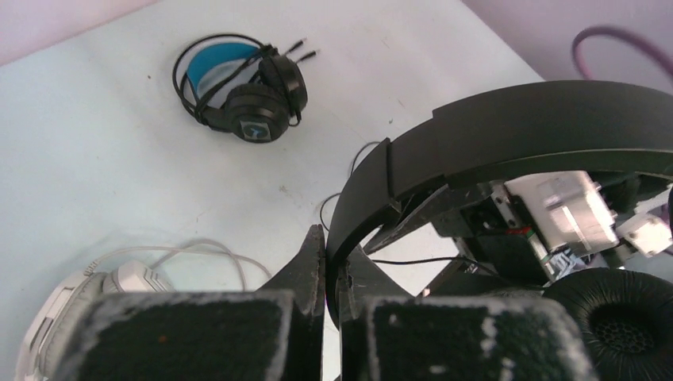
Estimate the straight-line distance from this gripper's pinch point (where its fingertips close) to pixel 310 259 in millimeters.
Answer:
48

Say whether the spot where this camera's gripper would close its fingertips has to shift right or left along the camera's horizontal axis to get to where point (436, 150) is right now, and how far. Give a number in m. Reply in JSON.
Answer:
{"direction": "right", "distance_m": 0.025}

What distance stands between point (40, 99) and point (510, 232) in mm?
684

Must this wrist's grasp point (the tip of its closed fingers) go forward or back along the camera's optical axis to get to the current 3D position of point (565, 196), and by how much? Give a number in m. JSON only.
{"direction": "forward", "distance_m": 0.056}

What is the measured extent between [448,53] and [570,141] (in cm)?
73.8

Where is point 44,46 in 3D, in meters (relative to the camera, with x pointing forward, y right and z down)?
(0.561, -0.490, -0.240)

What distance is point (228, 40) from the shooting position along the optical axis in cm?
62.2

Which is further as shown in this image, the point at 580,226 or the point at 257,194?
the point at 257,194

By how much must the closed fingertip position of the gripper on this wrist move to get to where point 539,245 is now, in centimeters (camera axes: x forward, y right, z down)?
(9.4, 14.7, 2.1)

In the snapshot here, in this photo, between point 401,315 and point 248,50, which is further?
point 248,50

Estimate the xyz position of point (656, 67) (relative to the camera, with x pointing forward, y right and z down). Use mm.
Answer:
(625, 586, -229)

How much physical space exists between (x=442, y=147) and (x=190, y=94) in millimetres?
587

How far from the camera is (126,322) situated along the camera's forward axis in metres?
0.03

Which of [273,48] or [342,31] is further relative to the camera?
[342,31]

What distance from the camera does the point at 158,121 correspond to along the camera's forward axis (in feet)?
1.82

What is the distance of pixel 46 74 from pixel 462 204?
66.8cm

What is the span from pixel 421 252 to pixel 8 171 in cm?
63.3

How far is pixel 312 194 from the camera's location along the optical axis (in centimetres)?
56.3

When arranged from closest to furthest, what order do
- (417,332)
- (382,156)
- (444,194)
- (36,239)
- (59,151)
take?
(417,332) → (382,156) → (444,194) → (36,239) → (59,151)

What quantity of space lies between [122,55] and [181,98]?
157mm

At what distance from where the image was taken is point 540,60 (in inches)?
30.33

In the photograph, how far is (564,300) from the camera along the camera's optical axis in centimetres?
16.7

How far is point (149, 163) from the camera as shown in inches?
20.90

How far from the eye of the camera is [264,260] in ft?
1.69

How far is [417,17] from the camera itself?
0.74 m

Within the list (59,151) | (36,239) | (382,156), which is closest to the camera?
(382,156)

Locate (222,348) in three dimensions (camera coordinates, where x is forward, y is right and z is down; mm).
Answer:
(31, -11, 14)
